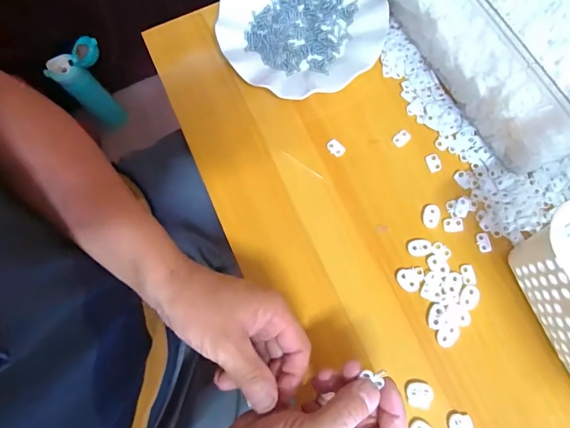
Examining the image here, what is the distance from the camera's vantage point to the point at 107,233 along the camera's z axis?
0.315 m

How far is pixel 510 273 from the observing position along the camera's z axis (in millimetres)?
358

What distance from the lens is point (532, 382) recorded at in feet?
1.119

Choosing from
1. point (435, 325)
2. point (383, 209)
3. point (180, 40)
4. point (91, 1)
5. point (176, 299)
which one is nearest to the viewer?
point (176, 299)

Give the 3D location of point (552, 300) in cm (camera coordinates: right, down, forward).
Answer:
(21.1, 6.8, 29.3)

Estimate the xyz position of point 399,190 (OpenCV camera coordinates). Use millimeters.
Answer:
(116, -23, 386)

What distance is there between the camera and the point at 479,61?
14.03 inches

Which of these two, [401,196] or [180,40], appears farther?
[180,40]

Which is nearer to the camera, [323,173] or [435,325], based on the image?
[435,325]

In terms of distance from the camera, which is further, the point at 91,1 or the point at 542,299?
the point at 91,1

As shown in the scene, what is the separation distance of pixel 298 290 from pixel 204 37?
30.3cm

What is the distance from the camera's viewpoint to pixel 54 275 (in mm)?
290

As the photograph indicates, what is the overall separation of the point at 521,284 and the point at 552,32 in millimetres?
246

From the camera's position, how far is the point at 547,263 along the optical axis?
0.280m

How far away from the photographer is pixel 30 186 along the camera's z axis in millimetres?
325

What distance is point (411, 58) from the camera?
41.9 cm

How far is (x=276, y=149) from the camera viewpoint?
1.377ft

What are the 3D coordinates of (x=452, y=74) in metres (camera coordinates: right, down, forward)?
(0.167, -0.139, 0.378)

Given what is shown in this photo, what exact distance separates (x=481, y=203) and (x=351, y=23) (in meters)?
0.245

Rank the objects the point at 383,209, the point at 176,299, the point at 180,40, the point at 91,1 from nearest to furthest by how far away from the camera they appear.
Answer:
1. the point at 176,299
2. the point at 383,209
3. the point at 180,40
4. the point at 91,1

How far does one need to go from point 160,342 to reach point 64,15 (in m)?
0.770

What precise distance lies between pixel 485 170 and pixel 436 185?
5.1 centimetres

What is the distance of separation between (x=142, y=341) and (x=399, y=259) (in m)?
0.244
